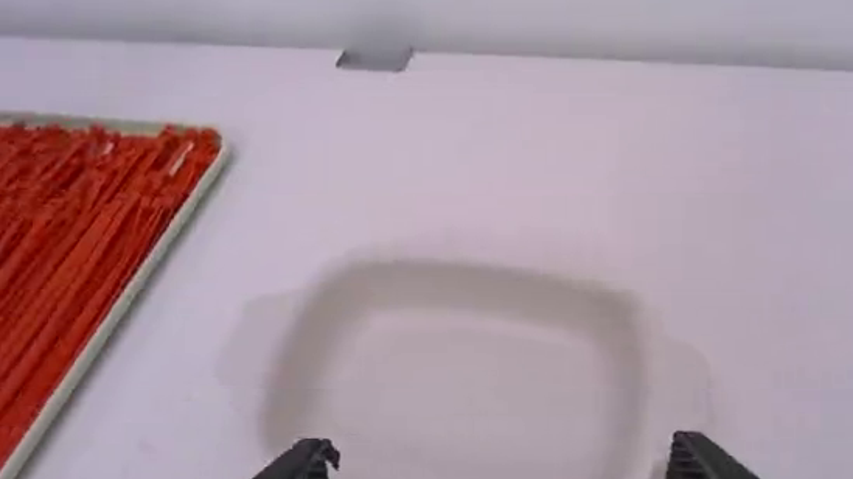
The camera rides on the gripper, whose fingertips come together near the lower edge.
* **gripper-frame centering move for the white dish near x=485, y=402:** Left by 0.01 meters, down by 0.14 meters
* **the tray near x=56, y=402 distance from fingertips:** 0.34 meters
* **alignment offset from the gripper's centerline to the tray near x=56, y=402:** Left by 0.24 meters, down by 0.15 meters
